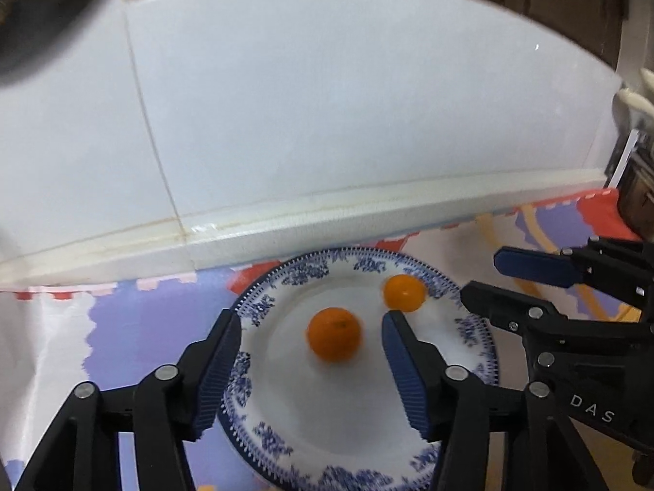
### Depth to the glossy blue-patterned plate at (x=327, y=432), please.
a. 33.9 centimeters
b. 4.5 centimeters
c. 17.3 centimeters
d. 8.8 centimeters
c

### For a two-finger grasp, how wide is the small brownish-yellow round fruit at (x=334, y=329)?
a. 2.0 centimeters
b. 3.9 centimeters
b

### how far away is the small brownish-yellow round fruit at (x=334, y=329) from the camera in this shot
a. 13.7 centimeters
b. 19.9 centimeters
b

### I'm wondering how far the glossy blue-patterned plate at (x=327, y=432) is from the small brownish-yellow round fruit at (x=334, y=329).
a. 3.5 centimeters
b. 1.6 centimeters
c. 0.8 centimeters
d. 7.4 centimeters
d

